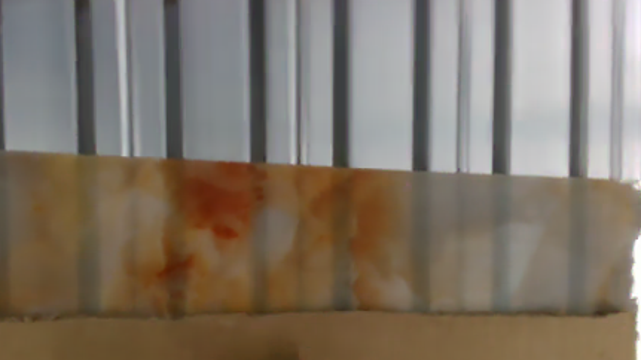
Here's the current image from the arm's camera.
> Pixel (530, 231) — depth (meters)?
Around 0.344m.
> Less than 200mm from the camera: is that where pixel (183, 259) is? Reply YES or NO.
NO
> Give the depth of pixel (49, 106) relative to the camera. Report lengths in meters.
Approximately 0.302m.
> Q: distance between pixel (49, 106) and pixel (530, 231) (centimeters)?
I'd say 24.0cm.
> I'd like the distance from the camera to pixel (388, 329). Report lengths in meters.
0.327m, roughly.
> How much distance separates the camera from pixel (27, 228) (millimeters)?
Roughly 299mm.
